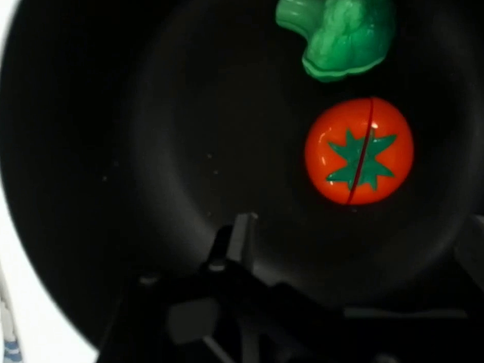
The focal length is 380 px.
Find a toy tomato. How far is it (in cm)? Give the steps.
Pixel: (359, 143)
Endpoints: (305, 160), (412, 142)
Size in the image = √((412 − 305)² + (160 − 142)²) = 109 px
True size ≈ 5.6 cm
Depth = focal length × true size ÷ size in the image = 380 × 5.6 ÷ 109 = 19.5 cm
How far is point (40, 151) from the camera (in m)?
0.182
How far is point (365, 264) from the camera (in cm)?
24.7
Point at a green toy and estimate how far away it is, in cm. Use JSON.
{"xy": [346, 26], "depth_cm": 17.4}
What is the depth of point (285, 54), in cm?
21.9
